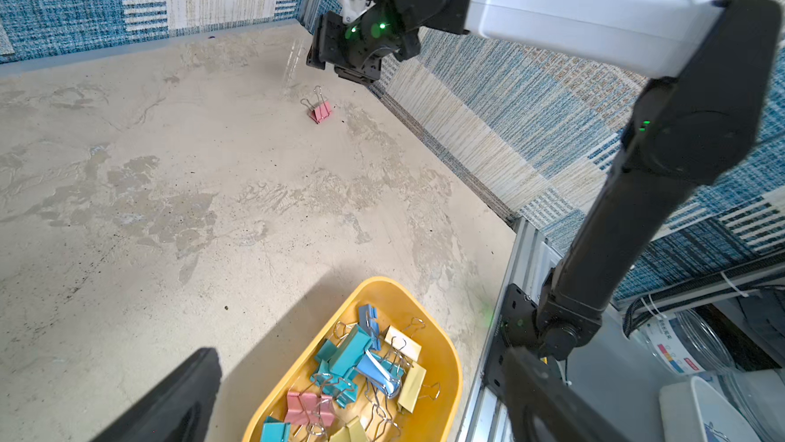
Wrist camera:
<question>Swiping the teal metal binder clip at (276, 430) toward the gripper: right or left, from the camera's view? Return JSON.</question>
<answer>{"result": "right"}</answer>
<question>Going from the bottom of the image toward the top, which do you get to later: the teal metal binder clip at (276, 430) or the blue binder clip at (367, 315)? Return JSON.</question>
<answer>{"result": "the blue binder clip"}</answer>
